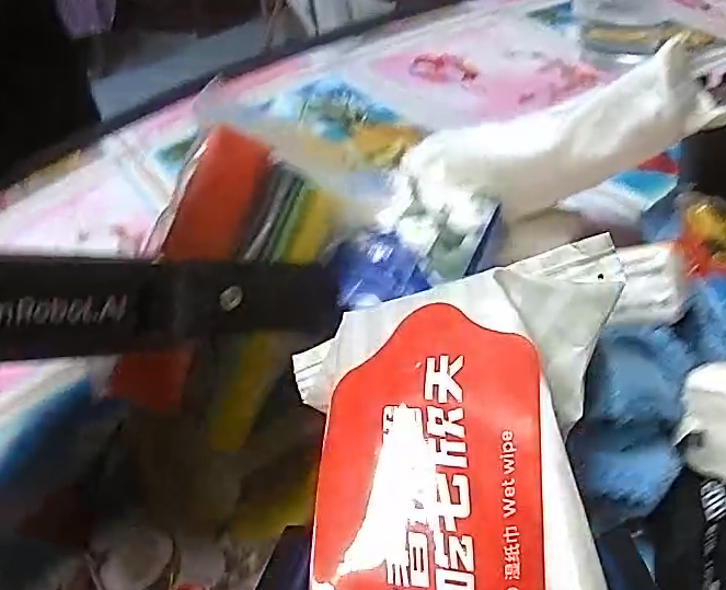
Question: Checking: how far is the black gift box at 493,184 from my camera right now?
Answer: I can't find the black gift box in this picture.

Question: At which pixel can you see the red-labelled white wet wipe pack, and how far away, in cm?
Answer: 464,544, 9.5 cm

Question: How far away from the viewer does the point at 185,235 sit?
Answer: Somewhere near 18.1 cm.

